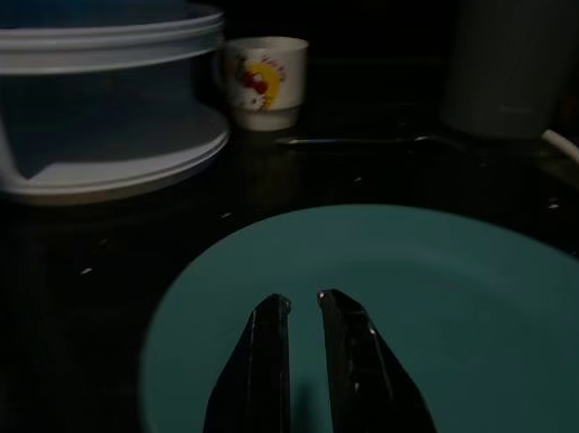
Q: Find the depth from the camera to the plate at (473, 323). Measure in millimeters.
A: 223mm
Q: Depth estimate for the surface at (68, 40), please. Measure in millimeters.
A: 276mm
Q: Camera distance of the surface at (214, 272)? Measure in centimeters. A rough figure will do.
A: 24cm
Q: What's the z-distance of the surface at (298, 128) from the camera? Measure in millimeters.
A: 476mm
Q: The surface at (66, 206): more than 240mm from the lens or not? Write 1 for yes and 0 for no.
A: 1
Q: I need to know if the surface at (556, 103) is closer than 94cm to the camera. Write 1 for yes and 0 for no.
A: 1
